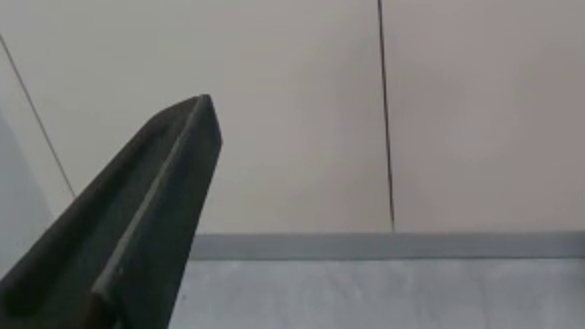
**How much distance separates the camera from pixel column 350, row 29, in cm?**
around 66.2 centimeters

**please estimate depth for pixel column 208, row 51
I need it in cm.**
around 70.2 centimeters

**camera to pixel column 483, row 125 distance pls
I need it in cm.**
around 72.1 centimeters

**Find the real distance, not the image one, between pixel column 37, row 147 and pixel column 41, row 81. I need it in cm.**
around 9.9 centimeters

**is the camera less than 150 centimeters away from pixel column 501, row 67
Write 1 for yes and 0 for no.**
1

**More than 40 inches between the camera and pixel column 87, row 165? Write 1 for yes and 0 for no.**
0

